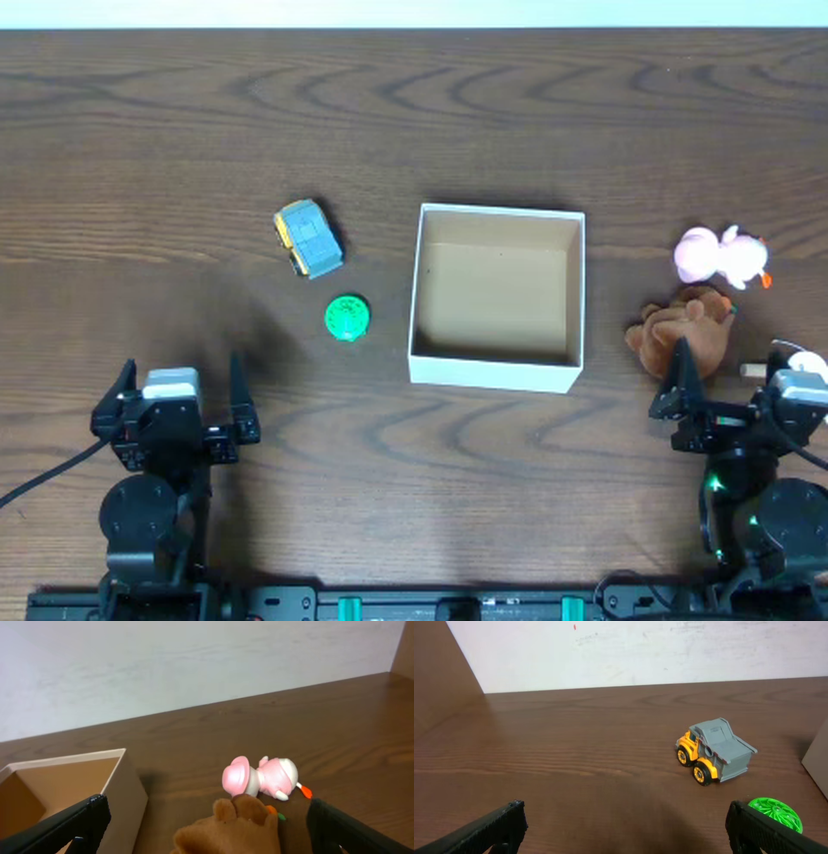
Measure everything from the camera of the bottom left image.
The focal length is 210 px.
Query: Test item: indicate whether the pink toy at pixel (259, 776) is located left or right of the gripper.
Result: right
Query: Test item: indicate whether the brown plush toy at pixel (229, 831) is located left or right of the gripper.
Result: right
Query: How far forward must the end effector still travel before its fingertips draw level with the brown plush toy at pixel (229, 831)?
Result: about 6.1 centimetres
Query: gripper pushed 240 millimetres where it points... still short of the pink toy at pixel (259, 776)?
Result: no
